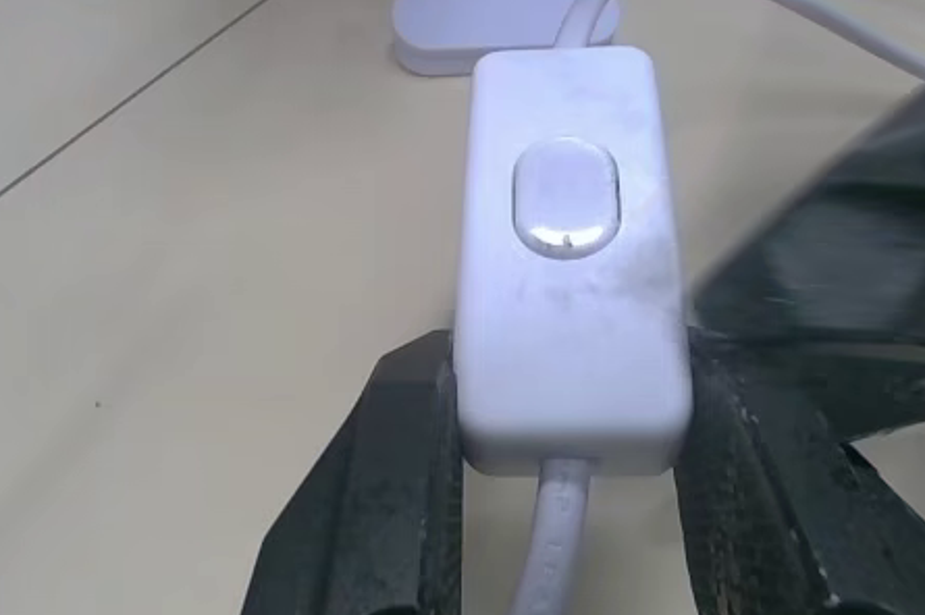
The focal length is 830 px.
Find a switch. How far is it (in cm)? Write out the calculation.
Pixel: (568, 246)
Edge pixels: (512, 198), (618, 198)
Span in the image = 618 − 512 = 106 px
True span ≈ 1.2 cm
Distance from the camera = focal length × true span / span in the image = 830 × 1.2 / 106 = 9.4 cm
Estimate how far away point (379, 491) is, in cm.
6.7
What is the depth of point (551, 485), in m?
0.082
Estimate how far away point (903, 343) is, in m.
0.085
